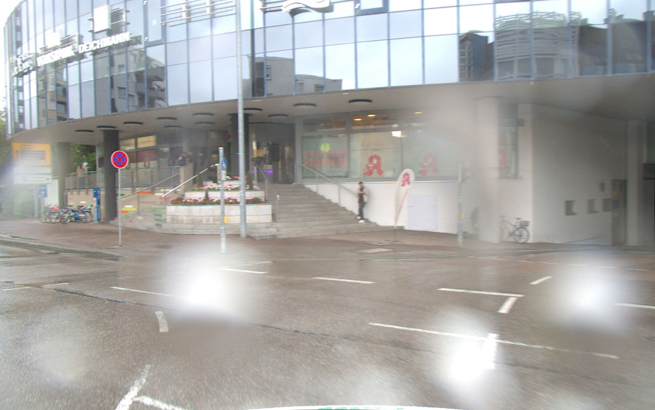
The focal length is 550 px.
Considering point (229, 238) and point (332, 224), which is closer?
point (229, 238)

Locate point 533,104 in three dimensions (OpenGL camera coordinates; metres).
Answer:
(8.53, 3.96, -23.44)

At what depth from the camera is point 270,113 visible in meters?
24.8

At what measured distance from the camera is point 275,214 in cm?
2313

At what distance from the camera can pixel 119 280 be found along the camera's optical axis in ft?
38.6

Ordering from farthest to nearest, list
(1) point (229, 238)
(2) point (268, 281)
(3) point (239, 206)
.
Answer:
(3) point (239, 206)
(1) point (229, 238)
(2) point (268, 281)

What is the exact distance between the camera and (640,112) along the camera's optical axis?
87.0ft

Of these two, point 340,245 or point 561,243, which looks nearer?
point 340,245

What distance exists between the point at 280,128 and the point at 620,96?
15.7m

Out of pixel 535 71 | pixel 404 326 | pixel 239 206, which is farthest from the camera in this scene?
pixel 239 206

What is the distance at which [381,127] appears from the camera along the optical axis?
26640mm

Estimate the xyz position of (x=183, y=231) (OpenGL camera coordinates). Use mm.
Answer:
(-5991, -1140, -22041)

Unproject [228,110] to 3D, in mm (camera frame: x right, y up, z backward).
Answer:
(-4503, 3728, -23774)

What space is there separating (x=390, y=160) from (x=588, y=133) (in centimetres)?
1042

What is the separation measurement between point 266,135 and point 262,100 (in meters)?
7.16

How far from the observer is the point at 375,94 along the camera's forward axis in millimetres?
20311

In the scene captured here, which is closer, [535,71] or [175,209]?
[535,71]

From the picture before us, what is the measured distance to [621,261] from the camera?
1659cm

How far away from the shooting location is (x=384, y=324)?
722 cm

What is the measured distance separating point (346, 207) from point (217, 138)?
10261 millimetres

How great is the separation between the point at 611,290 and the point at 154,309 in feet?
26.6

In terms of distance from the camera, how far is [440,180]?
79.1 feet

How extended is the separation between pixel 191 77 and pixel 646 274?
57.2 ft
